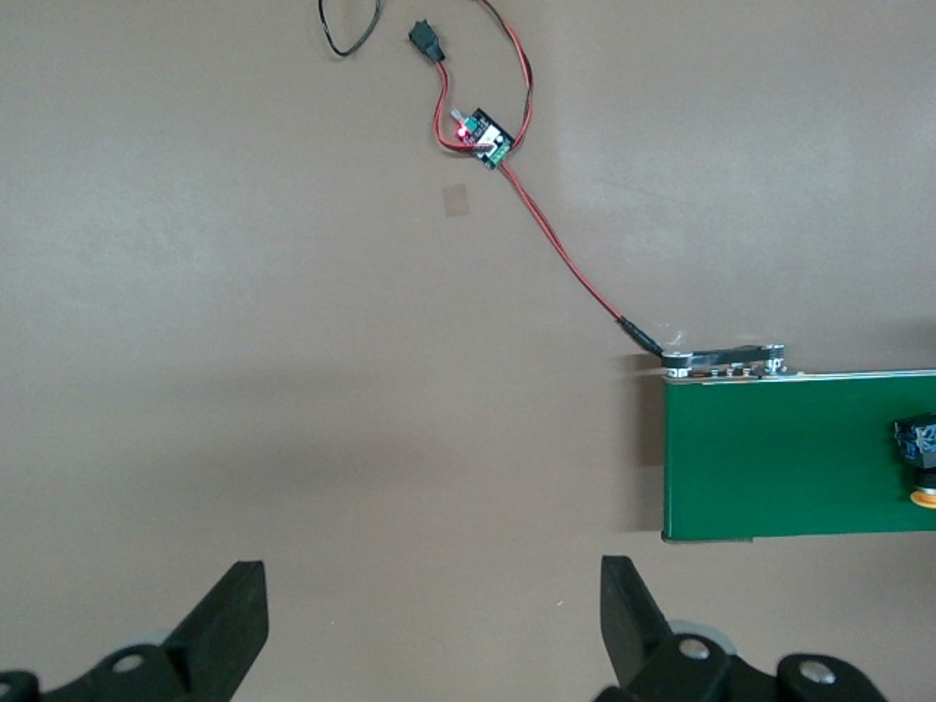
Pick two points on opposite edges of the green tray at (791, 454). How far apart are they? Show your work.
Real size ≈ 20.8 cm
Opposite edges: (666, 460), (897, 452)
Size in the image = sqrt((897 - 666)^2 + (460 - 452)^2) = 231 px
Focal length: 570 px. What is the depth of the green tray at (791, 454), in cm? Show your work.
Depth = focal length * real size / size in the image = 570 * 20.8 / 231 = 51.3 cm
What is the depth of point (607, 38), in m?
0.53
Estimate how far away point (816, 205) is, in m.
0.55
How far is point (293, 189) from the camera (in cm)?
55.5
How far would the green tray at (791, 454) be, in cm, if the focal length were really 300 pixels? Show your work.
Depth = focal length * real size / size in the image = 300 * 20.8 / 231 = 27.0 cm
